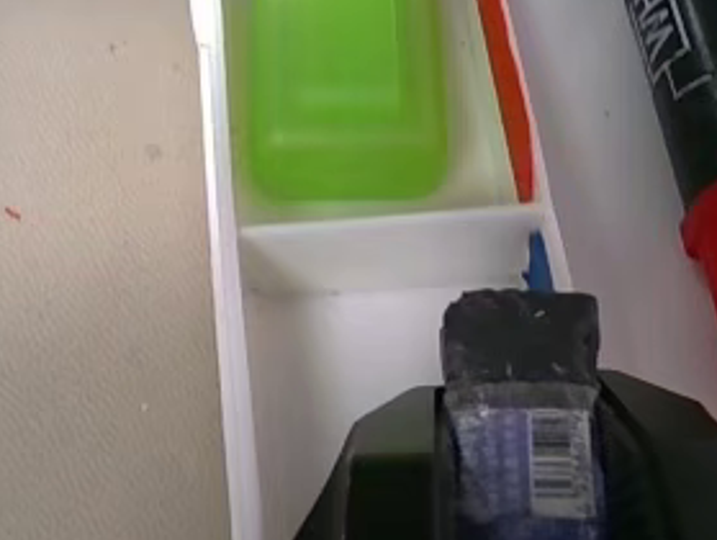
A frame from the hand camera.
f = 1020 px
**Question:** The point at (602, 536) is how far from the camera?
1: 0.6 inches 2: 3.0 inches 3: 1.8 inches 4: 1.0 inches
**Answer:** 2

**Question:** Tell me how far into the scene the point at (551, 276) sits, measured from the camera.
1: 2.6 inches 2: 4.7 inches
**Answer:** 2

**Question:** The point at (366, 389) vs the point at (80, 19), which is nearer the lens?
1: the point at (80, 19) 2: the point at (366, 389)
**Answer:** 2

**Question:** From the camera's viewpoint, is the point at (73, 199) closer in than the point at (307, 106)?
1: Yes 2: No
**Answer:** 2

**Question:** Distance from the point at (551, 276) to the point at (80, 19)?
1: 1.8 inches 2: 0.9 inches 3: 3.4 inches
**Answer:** 3

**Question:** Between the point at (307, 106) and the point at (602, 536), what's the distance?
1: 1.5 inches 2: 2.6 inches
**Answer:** 2

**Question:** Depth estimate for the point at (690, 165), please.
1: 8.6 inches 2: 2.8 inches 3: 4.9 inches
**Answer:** 3

